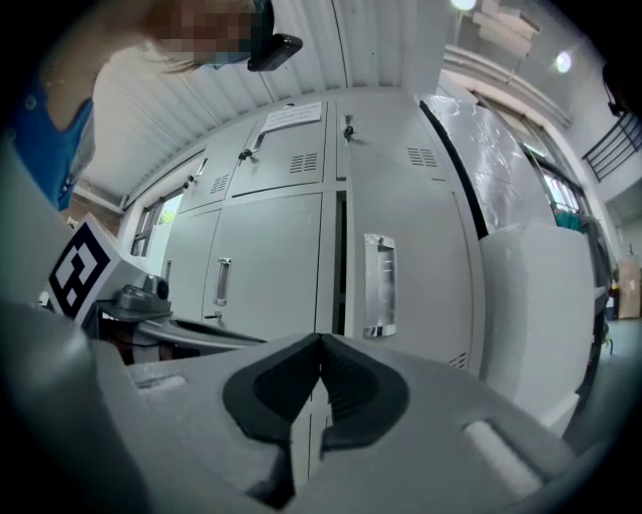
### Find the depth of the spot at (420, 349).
14.9 centimetres

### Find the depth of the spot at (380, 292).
14.6 centimetres

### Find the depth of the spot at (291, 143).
38.1 centimetres

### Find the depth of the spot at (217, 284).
31.6 centimetres

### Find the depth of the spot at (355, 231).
15.2 centimetres

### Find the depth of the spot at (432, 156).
28.2 centimetres

